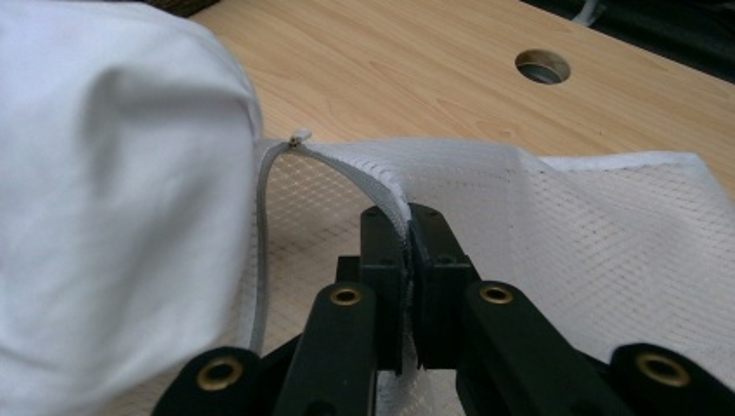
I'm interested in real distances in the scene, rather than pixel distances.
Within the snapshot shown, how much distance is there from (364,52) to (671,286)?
0.971 feet

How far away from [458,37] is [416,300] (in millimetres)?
348

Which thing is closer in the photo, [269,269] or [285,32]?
[269,269]

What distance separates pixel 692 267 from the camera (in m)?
0.226

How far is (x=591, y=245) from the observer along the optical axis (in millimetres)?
235

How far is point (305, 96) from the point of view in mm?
321

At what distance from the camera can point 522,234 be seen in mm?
235

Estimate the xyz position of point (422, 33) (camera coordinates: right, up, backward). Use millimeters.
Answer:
(54, 171, -370)

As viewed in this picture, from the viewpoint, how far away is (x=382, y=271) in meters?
0.078

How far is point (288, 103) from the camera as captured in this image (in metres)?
0.317

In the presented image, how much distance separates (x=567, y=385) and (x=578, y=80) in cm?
35.6

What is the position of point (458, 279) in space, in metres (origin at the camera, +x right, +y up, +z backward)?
(0.019, -0.015, -0.076)

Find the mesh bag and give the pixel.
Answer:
(607,234)

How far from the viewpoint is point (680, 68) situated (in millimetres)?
343

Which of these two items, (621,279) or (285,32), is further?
(285,32)

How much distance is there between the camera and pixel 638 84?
0.332 meters

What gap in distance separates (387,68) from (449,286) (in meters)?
0.301

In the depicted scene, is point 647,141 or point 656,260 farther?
point 647,141
